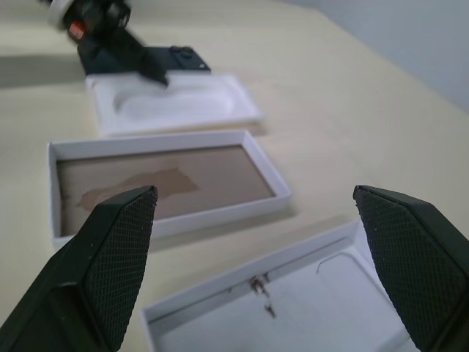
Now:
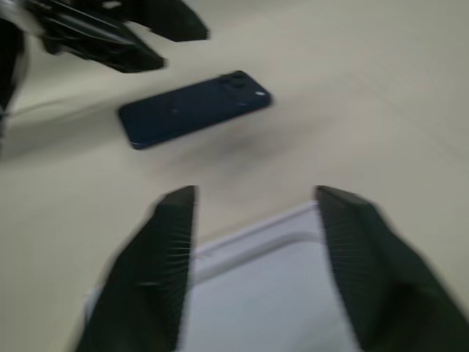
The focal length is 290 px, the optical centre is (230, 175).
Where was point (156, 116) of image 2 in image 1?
[114, 61]
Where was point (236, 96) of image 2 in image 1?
[182, 63]
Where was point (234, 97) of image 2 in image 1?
[181, 63]
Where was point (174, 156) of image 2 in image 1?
[124, 91]
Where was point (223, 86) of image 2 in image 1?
[173, 54]
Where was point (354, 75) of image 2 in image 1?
[274, 71]
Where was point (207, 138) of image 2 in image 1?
[153, 85]
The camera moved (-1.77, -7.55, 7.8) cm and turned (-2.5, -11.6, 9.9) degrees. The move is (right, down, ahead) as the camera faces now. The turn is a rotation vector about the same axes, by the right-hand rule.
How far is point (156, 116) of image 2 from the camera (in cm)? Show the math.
In image 1: (114, 61)
Lens distortion: small
Corrected for the turn = (114, 61) rotated by (2.5, 11.6, -9.9) degrees = (159, 70)
Shift in y = 70 − 116 = -46 px
Pixels from centre = 70 − 175 = -105 px
Depth = (focal length × move down − pixels from centre × move ahead) ÷ shift = (290 × (-7.55) − (-105) × 7.8) ÷ (-46) = (-2189.5 − (-819)) ÷ (-46) = -1370.5 ÷ (-46) = 29.8 cm
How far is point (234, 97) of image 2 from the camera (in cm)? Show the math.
In image 1: (181, 63)
Lens distortion: small
Corrected for the turn = (181, 63) rotated by (2.5, 11.6, -9.9) degrees = (220, 56)
Shift in y = 56 − 97 = -41 px
Pixels from centre = 56 − 175 = -119 px
Depth = (focal length × move down − pixels from centre × move ahead) ÷ shift = (290 × (-7.55) − (-119) × 7.8) ÷ (-41) = (-2189.5 − (-928.2)) ÷ (-41) = -1261.3 ÷ (-41) = 30.8 cm
